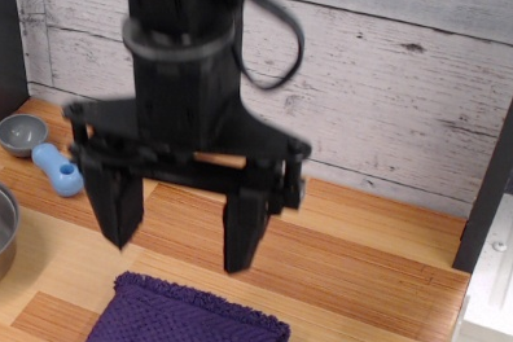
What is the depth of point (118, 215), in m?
0.35
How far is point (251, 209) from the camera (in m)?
0.31
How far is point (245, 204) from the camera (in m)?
0.31
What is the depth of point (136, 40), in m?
0.27
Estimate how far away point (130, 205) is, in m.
0.36
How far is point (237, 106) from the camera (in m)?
0.32
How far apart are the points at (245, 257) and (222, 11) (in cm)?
10.4
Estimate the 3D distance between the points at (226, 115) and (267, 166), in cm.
2.7
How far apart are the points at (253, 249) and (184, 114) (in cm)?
6.8
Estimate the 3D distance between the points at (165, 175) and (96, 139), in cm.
3.2
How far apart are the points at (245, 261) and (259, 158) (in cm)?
5.2
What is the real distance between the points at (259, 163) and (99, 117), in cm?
6.8
